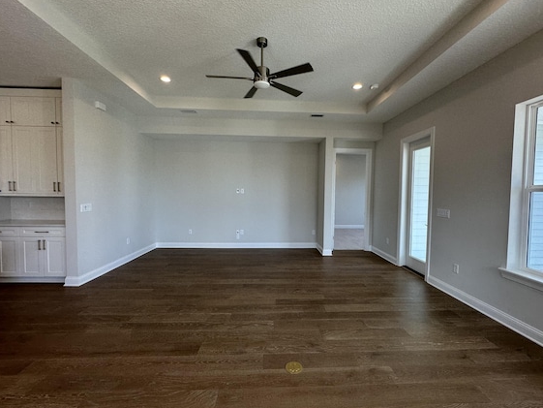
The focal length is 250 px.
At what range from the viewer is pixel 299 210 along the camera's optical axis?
590 centimetres

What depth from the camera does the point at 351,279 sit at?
3.77 metres

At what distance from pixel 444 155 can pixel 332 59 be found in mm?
1974

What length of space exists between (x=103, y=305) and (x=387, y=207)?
482cm

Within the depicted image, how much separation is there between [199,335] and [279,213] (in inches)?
151

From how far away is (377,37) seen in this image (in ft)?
8.42

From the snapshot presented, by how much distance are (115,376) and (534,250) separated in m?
3.78

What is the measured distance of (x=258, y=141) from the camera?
5.61 metres

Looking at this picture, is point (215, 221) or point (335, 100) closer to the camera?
point (335, 100)

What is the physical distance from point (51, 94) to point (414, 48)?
189 inches

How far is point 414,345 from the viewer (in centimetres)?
209

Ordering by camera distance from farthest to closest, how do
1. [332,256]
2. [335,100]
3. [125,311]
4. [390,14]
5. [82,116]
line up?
[332,256] > [335,100] > [82,116] > [125,311] > [390,14]

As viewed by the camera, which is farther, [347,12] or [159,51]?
[159,51]

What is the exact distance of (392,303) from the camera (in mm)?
2899

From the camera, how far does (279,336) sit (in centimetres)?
225

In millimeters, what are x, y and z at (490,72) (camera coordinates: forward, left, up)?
(2614, -2388, 1432)

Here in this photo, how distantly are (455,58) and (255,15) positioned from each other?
2151mm

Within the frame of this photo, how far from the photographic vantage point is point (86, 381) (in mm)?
1750

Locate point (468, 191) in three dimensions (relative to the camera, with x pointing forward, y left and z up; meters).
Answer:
(2.89, -2.38, 0.15)

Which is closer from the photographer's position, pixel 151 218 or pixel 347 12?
pixel 347 12

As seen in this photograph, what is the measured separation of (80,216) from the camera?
11.5ft

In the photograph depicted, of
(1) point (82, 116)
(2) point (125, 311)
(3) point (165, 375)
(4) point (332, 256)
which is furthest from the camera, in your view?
(4) point (332, 256)

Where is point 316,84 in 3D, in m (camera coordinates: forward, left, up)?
(3.72, -0.70, 1.79)
